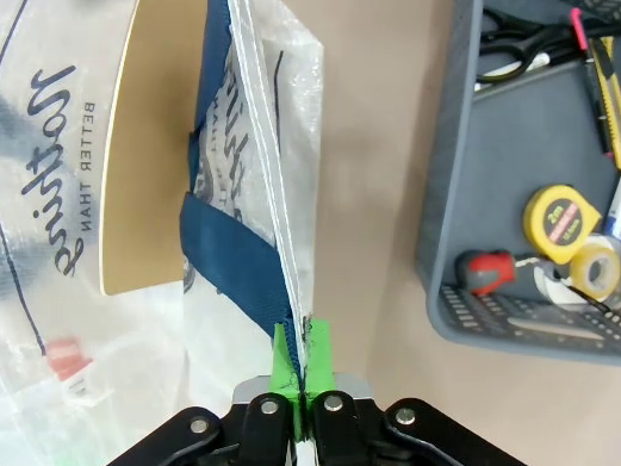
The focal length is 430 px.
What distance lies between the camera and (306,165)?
13.71 inches

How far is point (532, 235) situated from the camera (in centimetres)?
34.6

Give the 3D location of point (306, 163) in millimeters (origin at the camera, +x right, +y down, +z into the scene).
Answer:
(-3, -56, 348)

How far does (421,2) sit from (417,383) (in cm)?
34.5

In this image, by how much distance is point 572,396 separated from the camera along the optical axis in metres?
0.369

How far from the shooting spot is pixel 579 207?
33.9 centimetres

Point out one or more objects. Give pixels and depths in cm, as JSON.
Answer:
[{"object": "yellow-and-black utility knife", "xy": [614, 80], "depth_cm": 33.1}, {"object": "thin red stick", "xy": [579, 26], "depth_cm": 32.1}, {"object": "round yellow tape measure", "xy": [561, 216], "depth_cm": 34.2}]

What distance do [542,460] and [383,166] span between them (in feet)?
1.180

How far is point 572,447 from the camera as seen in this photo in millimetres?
376

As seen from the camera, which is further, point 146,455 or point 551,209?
point 551,209

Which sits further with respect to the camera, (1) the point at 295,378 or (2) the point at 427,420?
(1) the point at 295,378

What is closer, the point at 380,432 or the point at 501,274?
the point at 380,432

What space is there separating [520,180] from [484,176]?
0.113 ft

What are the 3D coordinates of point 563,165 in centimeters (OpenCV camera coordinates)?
(22.9, -6.4, 34.5)

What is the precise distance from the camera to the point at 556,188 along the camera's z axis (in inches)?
13.33

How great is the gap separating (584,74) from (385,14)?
0.196 metres

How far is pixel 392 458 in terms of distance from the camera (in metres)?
0.094

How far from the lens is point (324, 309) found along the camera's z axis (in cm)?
37.4
